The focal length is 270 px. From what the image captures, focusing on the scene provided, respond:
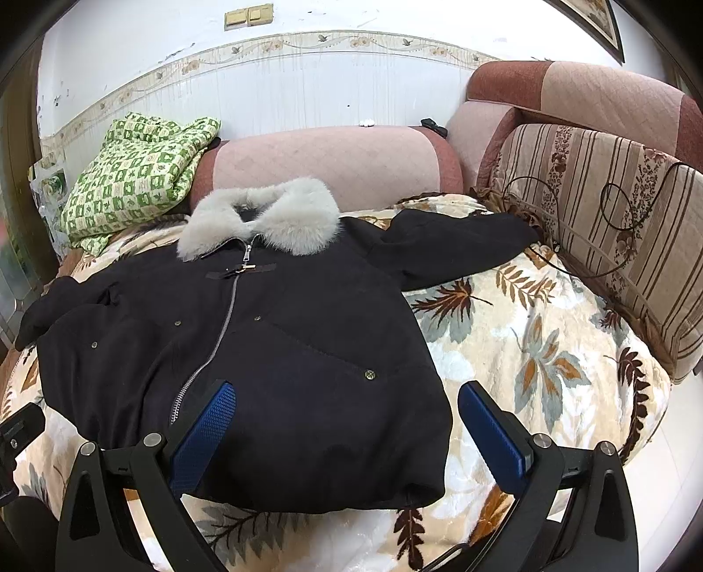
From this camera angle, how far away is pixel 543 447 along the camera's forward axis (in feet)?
0.19

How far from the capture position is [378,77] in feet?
2.29

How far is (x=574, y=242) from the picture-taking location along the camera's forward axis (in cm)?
42.2

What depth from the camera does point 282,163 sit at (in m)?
0.62

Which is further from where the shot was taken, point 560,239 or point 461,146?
point 461,146

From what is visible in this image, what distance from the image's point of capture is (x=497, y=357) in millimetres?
281

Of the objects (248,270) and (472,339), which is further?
(248,270)

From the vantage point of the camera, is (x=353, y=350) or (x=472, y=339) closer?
(x=353, y=350)

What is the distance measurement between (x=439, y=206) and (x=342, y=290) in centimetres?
45.8

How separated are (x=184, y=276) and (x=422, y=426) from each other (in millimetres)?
436

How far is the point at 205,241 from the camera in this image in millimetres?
455

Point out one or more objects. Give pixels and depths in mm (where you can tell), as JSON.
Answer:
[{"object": "pink sofa backrest", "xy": [333, 162], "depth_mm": 636}, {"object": "striped cushion", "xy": [615, 219]}]

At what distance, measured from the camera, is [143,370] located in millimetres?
211

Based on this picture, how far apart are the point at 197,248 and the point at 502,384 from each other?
533 mm

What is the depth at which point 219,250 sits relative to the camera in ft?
1.55

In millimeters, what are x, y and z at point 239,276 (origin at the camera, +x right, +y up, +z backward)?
(-179, 44, -422)

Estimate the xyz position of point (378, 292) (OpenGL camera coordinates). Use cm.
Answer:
(4.0, 1.4, -34.7)

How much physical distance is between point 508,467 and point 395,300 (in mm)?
277
